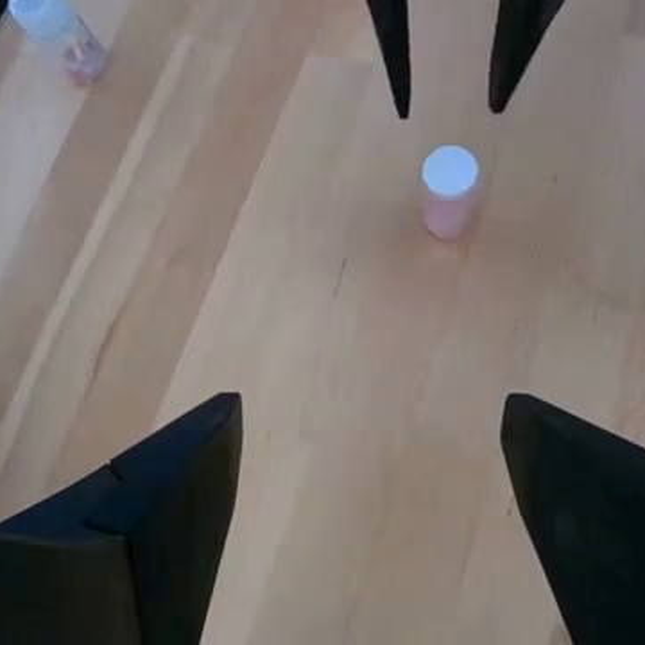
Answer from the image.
> If the pinkish bottle at (450, 171) were nudged slightly to the left in the image, would the gap between it and the translucent bottle at (52, 25) in the photo shrink?
Yes.
> Would a line sliding down from the top of the photo reach the translucent bottle at (52, 25) before the pinkish bottle at (450, 171)?
Yes.
> Turn the picture a quarter turn counterclockwise: would the pinkish bottle at (450, 171) be above or below the translucent bottle at (52, 25)?
Above.
